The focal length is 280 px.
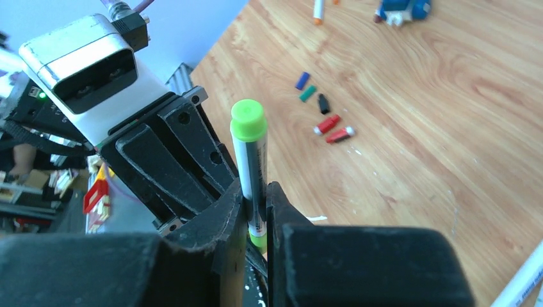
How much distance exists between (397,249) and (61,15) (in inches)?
32.57

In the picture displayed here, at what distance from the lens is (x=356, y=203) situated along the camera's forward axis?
1.140 ft

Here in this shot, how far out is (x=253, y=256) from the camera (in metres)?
0.17

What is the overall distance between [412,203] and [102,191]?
853 millimetres

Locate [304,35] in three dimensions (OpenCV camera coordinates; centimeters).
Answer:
(6.6, -21.7, 51.0)

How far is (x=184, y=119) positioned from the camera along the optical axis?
17.3 centimetres

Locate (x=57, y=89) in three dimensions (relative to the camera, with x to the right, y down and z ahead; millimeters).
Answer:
(-98, -29, 127)

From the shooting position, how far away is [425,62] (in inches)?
13.66

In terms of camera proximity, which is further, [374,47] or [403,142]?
[374,47]

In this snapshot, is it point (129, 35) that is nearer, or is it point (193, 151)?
point (129, 35)

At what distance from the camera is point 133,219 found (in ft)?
2.30

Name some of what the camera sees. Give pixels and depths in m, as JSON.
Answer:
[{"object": "barrel", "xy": [251, 167], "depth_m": 0.099}]

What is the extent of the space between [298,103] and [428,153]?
21.8cm

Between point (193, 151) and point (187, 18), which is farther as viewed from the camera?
point (187, 18)

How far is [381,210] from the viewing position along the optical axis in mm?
326

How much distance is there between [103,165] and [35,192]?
12.462ft

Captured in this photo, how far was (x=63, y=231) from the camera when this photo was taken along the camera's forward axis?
340.3cm

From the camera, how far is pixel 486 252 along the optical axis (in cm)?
25.4
